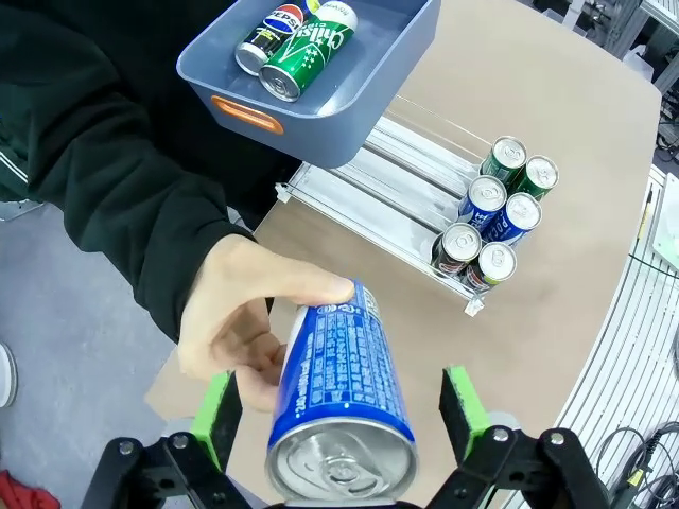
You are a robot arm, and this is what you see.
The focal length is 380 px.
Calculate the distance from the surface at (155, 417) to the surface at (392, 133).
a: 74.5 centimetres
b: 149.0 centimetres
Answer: b: 149.0 centimetres
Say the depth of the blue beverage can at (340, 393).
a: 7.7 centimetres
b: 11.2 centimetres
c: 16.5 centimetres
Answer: b: 11.2 centimetres
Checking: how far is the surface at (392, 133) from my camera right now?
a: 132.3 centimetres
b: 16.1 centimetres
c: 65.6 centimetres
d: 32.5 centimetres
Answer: c: 65.6 centimetres
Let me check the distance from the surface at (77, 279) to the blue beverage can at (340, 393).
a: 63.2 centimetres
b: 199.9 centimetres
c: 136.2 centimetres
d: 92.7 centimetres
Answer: b: 199.9 centimetres
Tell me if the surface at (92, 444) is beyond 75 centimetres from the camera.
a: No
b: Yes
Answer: b: Yes
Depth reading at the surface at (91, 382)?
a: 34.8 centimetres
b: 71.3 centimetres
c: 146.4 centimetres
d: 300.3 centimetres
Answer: c: 146.4 centimetres
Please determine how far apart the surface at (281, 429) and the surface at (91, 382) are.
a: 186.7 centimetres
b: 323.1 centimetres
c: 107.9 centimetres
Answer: a: 186.7 centimetres
